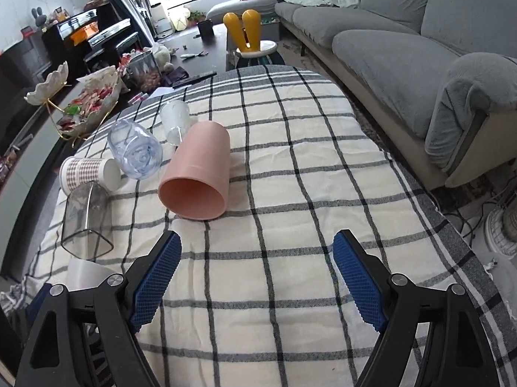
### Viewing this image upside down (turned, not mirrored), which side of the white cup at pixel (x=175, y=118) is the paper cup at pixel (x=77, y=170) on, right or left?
right

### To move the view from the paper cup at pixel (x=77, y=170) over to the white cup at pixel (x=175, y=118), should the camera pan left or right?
right

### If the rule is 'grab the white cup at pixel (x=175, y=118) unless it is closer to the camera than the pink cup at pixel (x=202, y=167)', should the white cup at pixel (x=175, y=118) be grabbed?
yes

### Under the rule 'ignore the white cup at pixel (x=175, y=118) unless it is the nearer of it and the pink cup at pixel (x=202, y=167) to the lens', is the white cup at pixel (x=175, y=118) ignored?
yes

